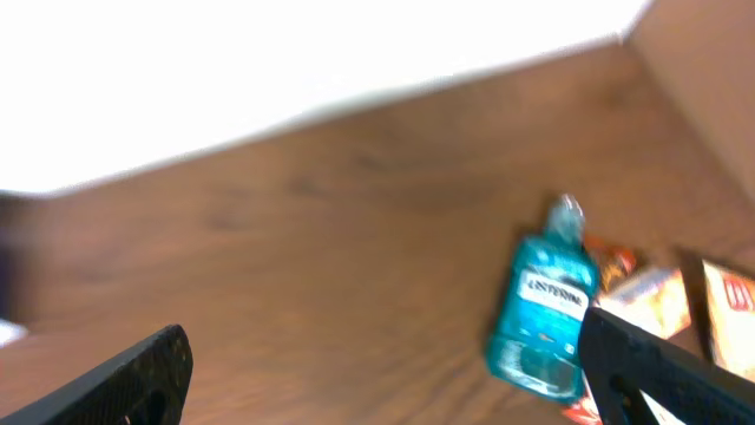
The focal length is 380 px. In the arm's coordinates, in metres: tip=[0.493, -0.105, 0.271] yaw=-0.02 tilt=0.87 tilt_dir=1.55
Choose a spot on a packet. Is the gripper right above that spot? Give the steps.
Packet: at (729, 288)
Where the gripper would land: (373, 380)
Gap right in the image ≈ 0.317 m
Gap up in the image ≈ 0.075 m
Image right, in the arm's axes = (cos(yaw), sin(yaw)) = (cos(-0.02), sin(-0.02)) = (1.000, -0.020)
Image up, in the arm's axes = (-sin(yaw), cos(yaw)) = (0.020, 1.000)
Move = gap right × image right + gap up × image up = 0.317 × (1.000, -0.020) + 0.075 × (0.020, 1.000) = (0.319, 0.069) m
New position = tip + move = (0.493, -0.105) + (0.319, 0.069) = (0.812, -0.036) m
Length of the move = √(0.319² + 0.069²) = 0.326 m
Lined up (within 0.02 m)? 0.326 ≥ 0.02, so no
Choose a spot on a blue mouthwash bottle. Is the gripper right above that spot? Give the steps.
Blue mouthwash bottle: at (533, 359)
Where the gripper would land: (373, 380)
Gap right in the image ≈ 0.137 m
Gap up in the image ≈ 0.017 m
Image right, in the arm's axes = (cos(yaw), sin(yaw)) = (cos(-0.02), sin(-0.02)) = (1.000, -0.020)
Image up, in the arm's axes = (-sin(yaw), cos(yaw)) = (0.020, 1.000)
Move = gap right × image right + gap up × image up = 0.137 × (1.000, -0.020) + 0.017 × (0.020, 1.000) = (0.137, 0.014) m
New position = tip + move = (0.493, -0.105) + (0.137, 0.014) = (0.630, -0.091) m
Length of the move = √(0.137² + 0.014²) = 0.138 m
Lined up (within 0.02 m)? 0.138 ≥ 0.02, so no
